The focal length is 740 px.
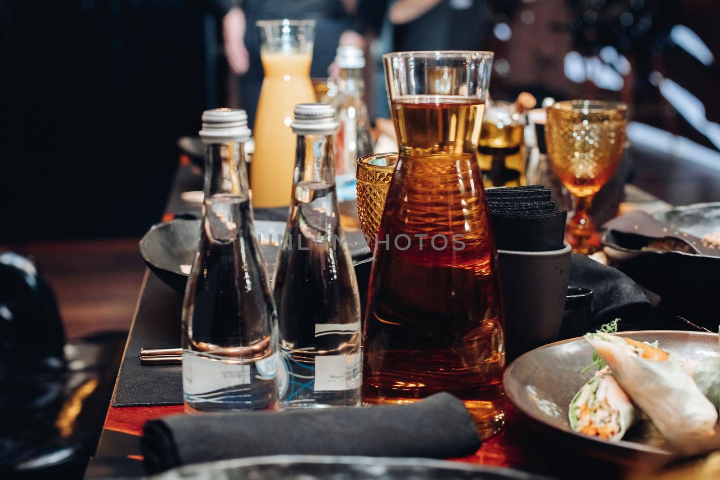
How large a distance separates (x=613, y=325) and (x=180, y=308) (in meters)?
0.47

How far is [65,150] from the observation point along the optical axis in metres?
3.58

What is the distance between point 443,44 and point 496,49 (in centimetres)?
236

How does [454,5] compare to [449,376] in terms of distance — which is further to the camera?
[454,5]

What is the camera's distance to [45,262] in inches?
136

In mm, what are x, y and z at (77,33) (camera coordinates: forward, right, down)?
(3443, -1321, -965)

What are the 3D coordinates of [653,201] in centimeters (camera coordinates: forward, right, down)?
(139, 55, -7)

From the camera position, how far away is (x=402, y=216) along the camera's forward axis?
1.85ft

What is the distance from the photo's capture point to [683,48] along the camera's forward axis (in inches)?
206

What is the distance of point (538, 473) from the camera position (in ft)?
1.67

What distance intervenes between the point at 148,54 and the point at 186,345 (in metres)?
3.35

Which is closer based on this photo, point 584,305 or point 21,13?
point 584,305

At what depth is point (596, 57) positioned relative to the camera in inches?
232

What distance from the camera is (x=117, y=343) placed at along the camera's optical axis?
1.50 meters

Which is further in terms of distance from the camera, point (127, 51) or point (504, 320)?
point (127, 51)

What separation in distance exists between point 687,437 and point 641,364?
0.18 feet

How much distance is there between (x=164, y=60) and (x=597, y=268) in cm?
323

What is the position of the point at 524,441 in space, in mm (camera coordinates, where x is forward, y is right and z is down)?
(553, 123, 151)

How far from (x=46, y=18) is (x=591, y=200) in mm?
3060

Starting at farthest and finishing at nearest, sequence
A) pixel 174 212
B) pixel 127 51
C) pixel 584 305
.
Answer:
1. pixel 127 51
2. pixel 174 212
3. pixel 584 305

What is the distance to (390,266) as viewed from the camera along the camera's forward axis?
1.85 feet

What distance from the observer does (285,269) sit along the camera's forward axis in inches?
22.4

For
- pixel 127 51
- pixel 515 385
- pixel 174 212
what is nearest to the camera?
pixel 515 385
